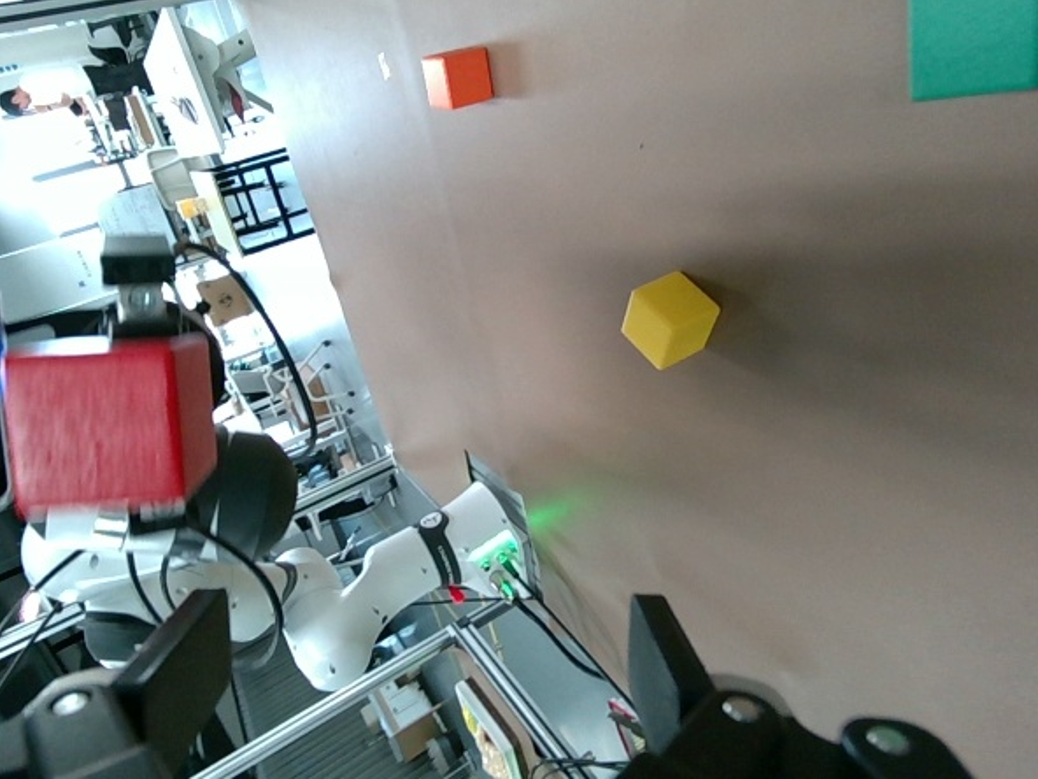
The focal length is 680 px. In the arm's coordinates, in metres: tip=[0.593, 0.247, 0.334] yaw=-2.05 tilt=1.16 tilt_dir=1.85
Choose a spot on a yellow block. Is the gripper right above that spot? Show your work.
Yellow block: at (670, 314)
Where the gripper would land: right of the picture
Offset right in the picture ≈ -0.185 m
Offset up in the picture ≈ -0.184 m
Picture right, in the arm's axes = (cos(yaw), sin(yaw)) = (cos(-2.05), sin(-2.05)) = (-0.461, -0.887)
Picture up, in the arm's axes = (-sin(yaw), cos(yaw)) = (0.887, -0.461)
Move = offset right · picture right + offset up · picture up = -0.185 · (-0.461, -0.887) + (-0.184) · (0.887, -0.461) = (-0.078, 0.249) m
Target = tip + move = (0.593, 0.247) + (-0.078, 0.249) = (0.515, 0.496) m
Length of the move = √((-0.078)² + 0.249²) = 0.261 m
Lined up (within 0.02 m)? 0.261 ≥ 0.02, so no
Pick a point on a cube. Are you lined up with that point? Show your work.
Cube: at (974, 11)
Where the gripper would land: right of the picture
Offset right in the picture ≈ -0.073 m
Offset up in the picture ≈ 0.065 m
Picture right, in the arm's axes = (cos(yaw), sin(yaw)) = (cos(-2.05), sin(-2.05)) = (-0.461, -0.887)
Picture up, in the arm's axes = (-sin(yaw), cos(yaw)) = (0.887, -0.461)
Move = offset right · picture right + offset up · picture up = -0.073 · (-0.461, -0.887) + 0.065 · (0.887, -0.461) = (0.091, 0.035) m
Target = tip + move = (0.593, 0.247) + (0.091, 0.035) = (0.684, 0.282) m
Length of the move = √(0.091² + 0.035²) = 0.097 m
Lined up (within 0.02 m)? 0.097 ≥ 0.02, so no
